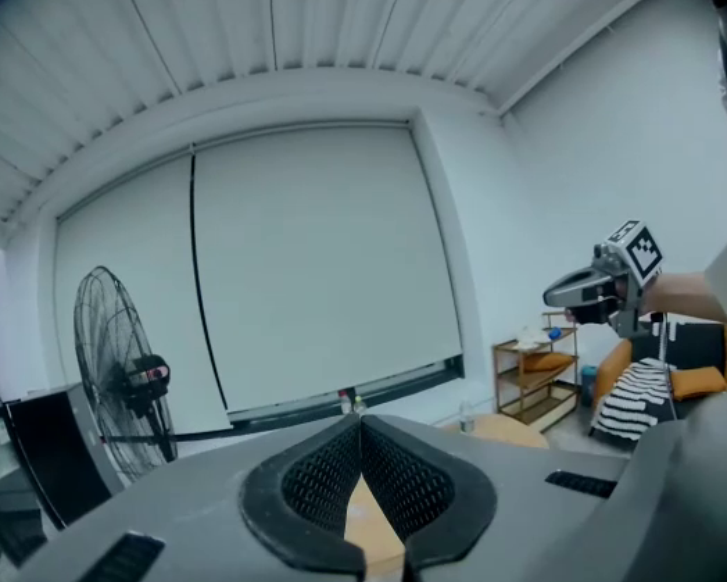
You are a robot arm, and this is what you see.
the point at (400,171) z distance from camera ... 1.5m.
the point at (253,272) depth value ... 1.2m.
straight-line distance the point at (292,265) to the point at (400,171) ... 1.1m.
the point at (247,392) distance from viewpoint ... 1.1m.
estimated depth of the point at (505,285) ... 1.4m.
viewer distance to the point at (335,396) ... 1.4m.
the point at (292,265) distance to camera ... 1.3m.
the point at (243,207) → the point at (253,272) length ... 0.5m.
